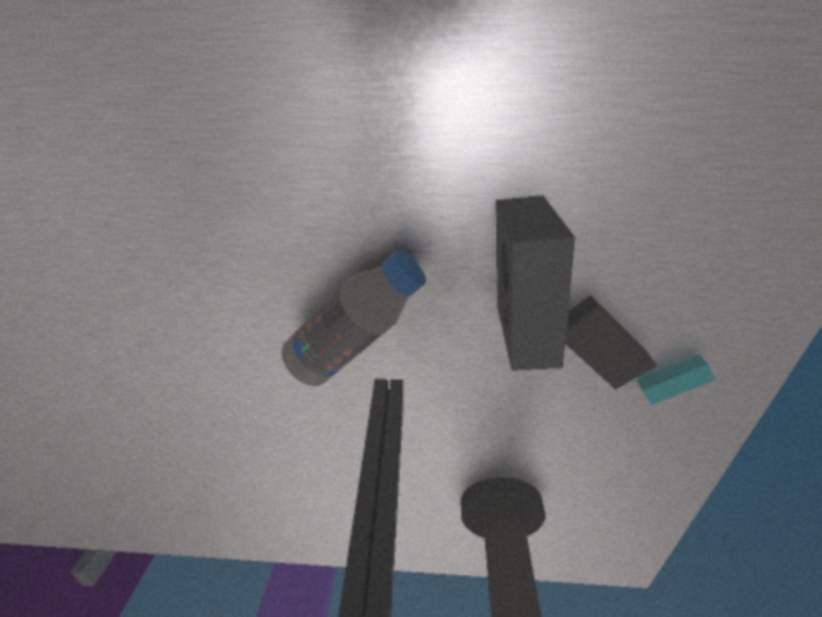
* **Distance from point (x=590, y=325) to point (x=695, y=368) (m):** 0.102 meters
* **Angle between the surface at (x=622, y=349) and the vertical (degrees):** 90°
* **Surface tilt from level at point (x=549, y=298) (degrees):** 0°
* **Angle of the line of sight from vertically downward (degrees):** 32°
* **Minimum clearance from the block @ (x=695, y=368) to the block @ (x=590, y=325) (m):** 0.021 meters
